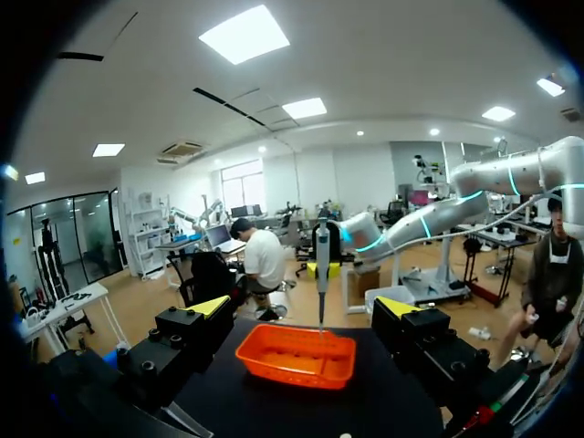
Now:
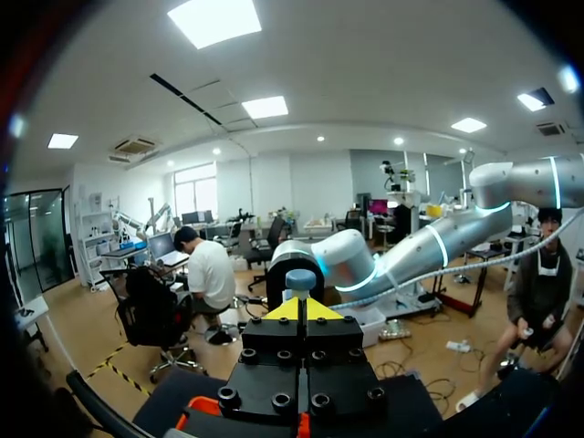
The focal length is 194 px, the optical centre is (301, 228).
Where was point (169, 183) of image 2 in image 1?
[216, 180]
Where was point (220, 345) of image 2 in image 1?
[268, 321]
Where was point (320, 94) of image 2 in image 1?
[354, 93]
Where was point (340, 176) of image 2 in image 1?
[382, 168]
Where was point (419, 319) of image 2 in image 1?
[448, 305]
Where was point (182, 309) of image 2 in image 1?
[239, 288]
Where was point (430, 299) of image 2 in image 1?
[460, 287]
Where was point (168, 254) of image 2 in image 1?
[224, 243]
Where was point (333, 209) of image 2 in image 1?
[376, 200]
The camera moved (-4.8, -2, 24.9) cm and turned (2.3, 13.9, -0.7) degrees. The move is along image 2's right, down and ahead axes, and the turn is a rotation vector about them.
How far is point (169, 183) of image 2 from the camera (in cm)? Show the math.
In image 1: (216, 180)
Lens distortion: too large to triangulate
Depth by eye ≈ 497.9 cm
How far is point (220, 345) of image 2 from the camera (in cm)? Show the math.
In image 1: (268, 321)
Lens distortion: too large to triangulate
Depth by eye ≈ 143.6 cm
